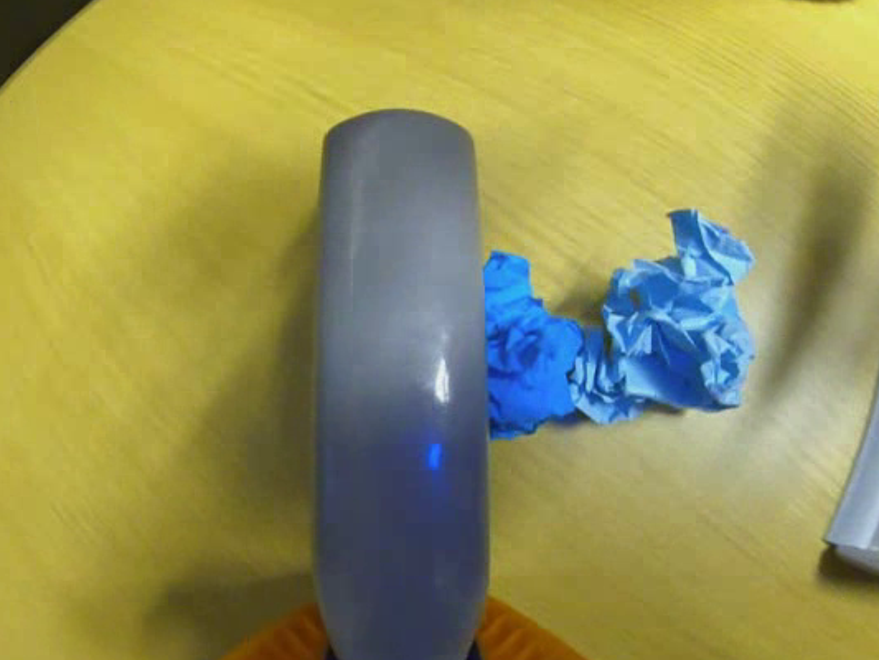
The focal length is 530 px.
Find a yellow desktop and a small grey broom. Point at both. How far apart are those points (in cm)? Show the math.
Yellow desktop: pixel (142, 253), depth ≈ 17.9 cm
Small grey broom: pixel (403, 385), depth ≈ 10.2 cm
Offset across the image ≈ 11.2 cm
Depth offset = 17.9 − 10.2 = 7.7 cm
Straight-line distance = √(offset across the image² + depth offset²) = √(11.2² + 7.7²) = 13.6 cm
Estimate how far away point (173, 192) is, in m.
0.18
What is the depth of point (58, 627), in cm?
17.0
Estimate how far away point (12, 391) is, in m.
0.19
